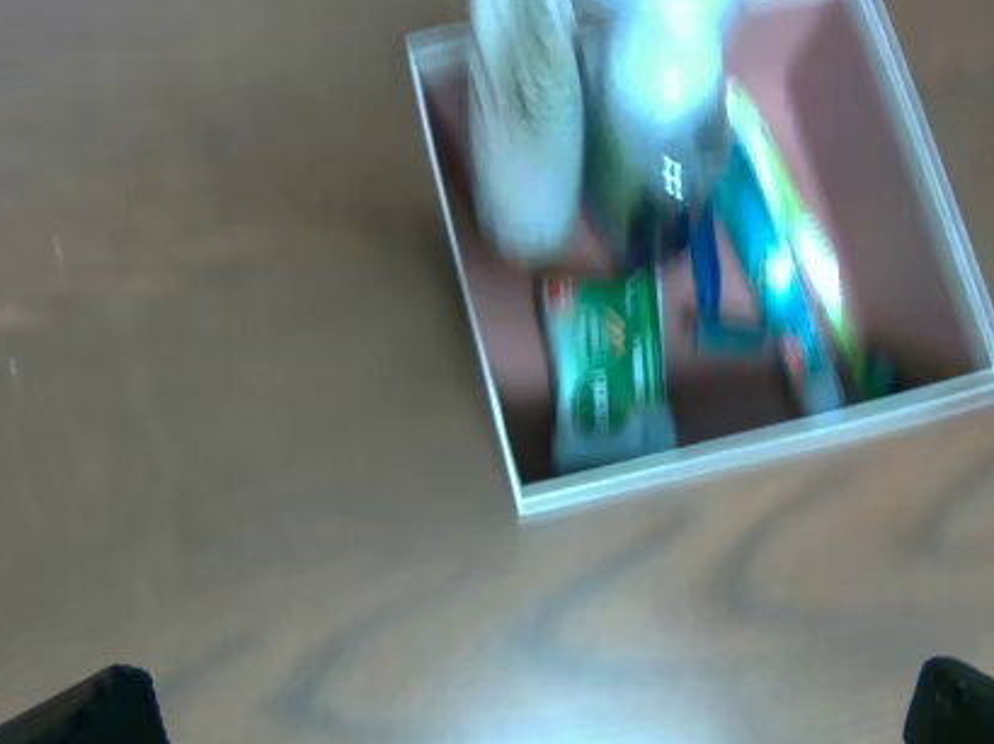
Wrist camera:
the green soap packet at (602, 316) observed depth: 0.359 m
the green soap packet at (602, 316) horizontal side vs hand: right
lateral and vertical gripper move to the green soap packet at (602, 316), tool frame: 0.039 m right, 0.041 m down
